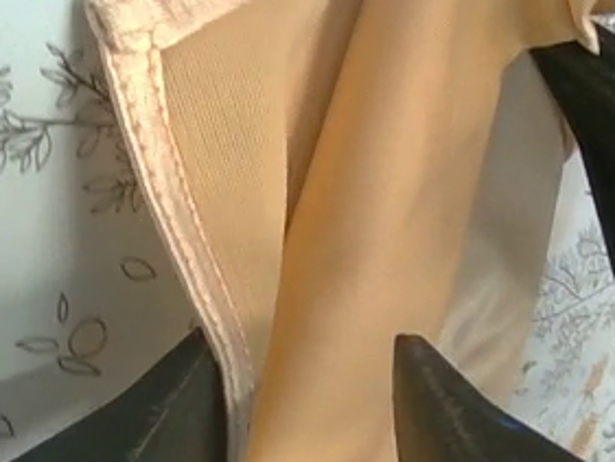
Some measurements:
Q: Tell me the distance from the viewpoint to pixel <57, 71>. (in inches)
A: around 4.8 inches
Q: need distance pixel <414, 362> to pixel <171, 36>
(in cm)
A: around 6.1 centimetres
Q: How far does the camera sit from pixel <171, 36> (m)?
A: around 0.132 metres
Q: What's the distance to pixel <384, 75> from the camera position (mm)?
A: around 158 millimetres
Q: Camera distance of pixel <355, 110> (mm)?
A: around 160 millimetres
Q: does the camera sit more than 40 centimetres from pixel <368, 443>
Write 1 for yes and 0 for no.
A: 0
